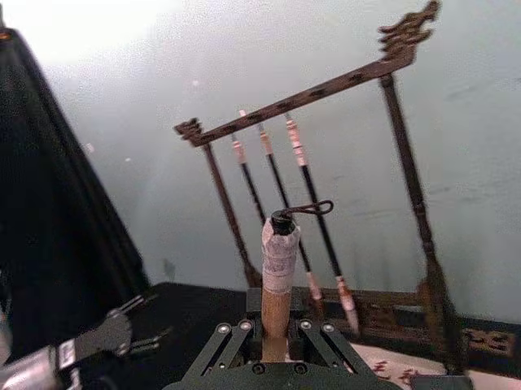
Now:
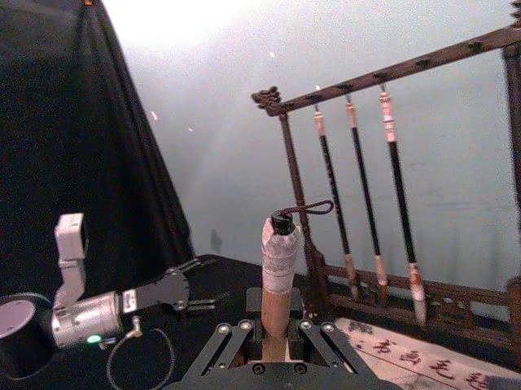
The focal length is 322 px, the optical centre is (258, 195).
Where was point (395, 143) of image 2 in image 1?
[306, 167]
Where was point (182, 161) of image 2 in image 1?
[124, 191]
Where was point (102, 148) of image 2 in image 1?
[35, 187]
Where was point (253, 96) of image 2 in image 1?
[176, 128]
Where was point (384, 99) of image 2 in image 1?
[290, 127]
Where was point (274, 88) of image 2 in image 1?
[195, 120]
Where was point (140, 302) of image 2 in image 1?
[79, 353]
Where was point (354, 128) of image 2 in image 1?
[270, 155]
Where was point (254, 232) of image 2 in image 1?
[202, 257]
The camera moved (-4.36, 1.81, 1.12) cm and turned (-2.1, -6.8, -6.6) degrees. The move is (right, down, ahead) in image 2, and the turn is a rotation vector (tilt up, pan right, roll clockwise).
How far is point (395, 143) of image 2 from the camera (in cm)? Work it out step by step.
Same point in image 1: (306, 167)
Lens distortion: small
Corrected for the turn = (306, 167) rotated by (2.1, 6.8, 6.6) degrees = (350, 162)
Parallax in x = 350 - 395 = -45 px
Pixels from centre = 350 - 258 = 92 px
Depth = (focal length × move right - pixels from centre × move ahead) / parallax = (322 × (-4.36) - 92 × 1.12) / (-45) = (-1403.92 - 103.04) / (-45) = -1506.96 / (-45) = 33.5 cm
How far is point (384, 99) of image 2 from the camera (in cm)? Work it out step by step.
Same point in image 1: (290, 127)
Lens distortion: small
Corrected for the turn = (290, 127) rotated by (2.1, 6.8, 6.6) degrees = (338, 120)
Parallax in x = 338 - 384 = -46 px
Pixels from centre = 338 - 258 = 80 px
Depth = (focal length × move right - pixels from centre × move ahead) / parallax = (322 × (-4.36) - 80 × 1.12) / (-46) = (-1403.92 - 89.6) / (-46) = -1493.52 / (-46) = 32.5 cm
